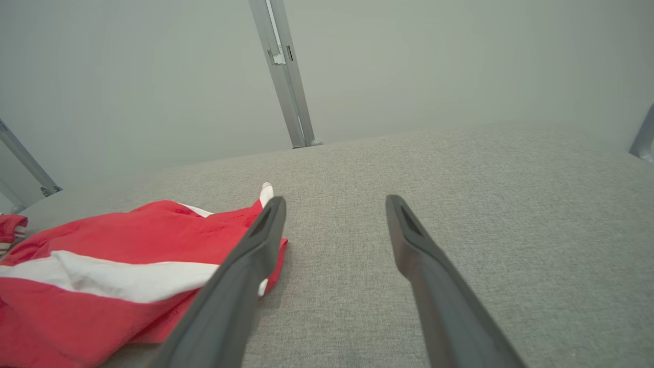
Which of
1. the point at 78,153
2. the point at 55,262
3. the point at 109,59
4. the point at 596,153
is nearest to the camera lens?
the point at 55,262

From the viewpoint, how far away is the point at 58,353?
0.551 ft

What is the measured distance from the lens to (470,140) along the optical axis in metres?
0.355

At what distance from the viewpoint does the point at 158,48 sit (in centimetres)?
62.0

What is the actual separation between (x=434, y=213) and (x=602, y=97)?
2.512ft

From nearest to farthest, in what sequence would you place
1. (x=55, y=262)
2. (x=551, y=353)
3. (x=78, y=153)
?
(x=551, y=353) < (x=55, y=262) < (x=78, y=153)

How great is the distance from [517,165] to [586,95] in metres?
0.603

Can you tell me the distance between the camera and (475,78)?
2.055 feet

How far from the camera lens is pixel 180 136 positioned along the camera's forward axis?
0.767 m

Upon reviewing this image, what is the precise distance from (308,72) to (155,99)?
1.457ft

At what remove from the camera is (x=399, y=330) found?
16.6cm

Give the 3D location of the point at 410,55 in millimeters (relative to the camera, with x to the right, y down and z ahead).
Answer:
(205, -308, 607)

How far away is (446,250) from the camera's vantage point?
20.7 cm

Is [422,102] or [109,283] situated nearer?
[109,283]

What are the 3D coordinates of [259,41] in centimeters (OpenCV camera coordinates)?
(-16.1, -34.1, 60.5)

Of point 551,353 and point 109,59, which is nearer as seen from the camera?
point 551,353

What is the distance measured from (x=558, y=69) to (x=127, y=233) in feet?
2.934

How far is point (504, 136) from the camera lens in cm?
35.4

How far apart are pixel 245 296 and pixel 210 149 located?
0.807m

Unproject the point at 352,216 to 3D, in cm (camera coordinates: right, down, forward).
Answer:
(2.7, 3.6, 25.8)

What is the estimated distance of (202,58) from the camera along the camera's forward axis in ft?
2.070

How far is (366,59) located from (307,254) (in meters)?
0.551

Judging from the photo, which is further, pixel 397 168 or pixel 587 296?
pixel 397 168
